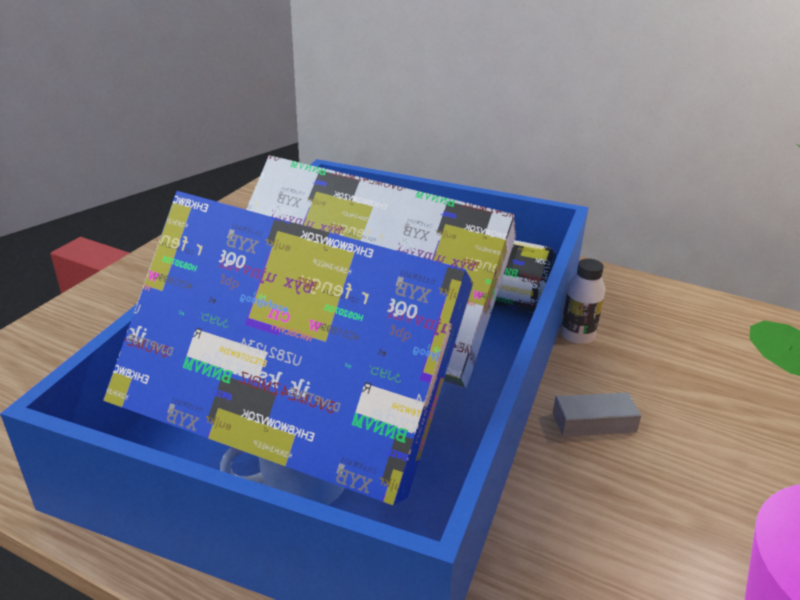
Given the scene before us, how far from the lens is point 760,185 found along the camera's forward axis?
107.5 centimetres

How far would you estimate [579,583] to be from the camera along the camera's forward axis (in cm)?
63.5

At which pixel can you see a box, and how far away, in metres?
(292, 344), 0.603 metres

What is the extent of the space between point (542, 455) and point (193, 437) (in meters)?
0.362

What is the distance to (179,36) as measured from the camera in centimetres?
296.0

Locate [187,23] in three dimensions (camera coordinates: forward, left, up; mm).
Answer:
(2963, 854, 1111)

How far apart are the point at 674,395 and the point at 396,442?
0.419 meters

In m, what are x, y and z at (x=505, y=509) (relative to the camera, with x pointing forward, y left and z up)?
(0.701, -0.100, -0.199)

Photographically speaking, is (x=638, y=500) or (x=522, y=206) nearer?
(x=638, y=500)

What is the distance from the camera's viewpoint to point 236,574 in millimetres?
617

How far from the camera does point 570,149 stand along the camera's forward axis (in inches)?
46.51

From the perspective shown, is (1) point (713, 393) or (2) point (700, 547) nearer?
(2) point (700, 547)

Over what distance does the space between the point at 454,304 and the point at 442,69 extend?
74.3 cm

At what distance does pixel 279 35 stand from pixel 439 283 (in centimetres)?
301.1

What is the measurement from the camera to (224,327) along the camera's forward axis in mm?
617

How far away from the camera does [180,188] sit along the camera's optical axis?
3157 millimetres

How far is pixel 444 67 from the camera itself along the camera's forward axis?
1213 millimetres

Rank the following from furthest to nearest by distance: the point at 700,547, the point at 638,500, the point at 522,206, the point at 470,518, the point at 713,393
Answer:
the point at 522,206 → the point at 713,393 → the point at 638,500 → the point at 700,547 → the point at 470,518
